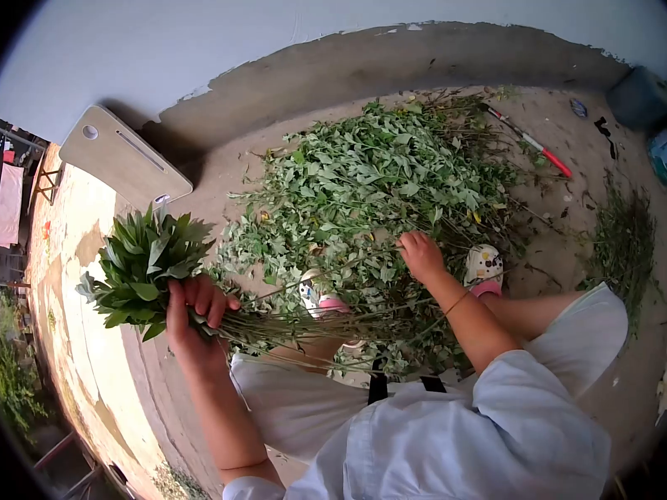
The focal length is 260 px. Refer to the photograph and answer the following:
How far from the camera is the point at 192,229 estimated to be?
0.229 meters

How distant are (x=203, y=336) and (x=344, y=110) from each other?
0.819 meters

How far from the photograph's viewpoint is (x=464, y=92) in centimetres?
67.7

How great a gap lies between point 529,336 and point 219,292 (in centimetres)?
52.5

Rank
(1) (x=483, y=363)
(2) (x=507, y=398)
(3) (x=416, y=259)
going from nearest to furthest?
(2) (x=507, y=398) → (1) (x=483, y=363) → (3) (x=416, y=259)

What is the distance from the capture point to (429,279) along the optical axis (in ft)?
1.489

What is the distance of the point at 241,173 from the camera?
848 millimetres

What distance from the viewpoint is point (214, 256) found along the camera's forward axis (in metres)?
0.846

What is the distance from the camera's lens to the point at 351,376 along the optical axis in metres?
0.723

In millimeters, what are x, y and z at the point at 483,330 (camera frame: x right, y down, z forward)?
(211, 118, 307)

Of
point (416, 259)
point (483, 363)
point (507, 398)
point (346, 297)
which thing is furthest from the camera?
point (346, 297)

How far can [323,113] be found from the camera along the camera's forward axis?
798 mm

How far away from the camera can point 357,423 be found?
25.3 centimetres

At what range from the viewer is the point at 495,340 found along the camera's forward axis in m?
0.293

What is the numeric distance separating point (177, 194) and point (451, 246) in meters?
1.016

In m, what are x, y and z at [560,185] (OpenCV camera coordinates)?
(0.753, -0.212, 0.578)

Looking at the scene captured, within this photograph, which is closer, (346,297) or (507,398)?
(507,398)

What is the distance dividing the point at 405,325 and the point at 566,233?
596 mm

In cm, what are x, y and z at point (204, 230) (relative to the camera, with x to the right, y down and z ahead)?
(-13.4, -1.9, 23.9)

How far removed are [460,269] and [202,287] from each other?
63.9 cm

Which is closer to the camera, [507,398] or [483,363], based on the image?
[507,398]

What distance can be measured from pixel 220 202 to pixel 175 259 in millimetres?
733
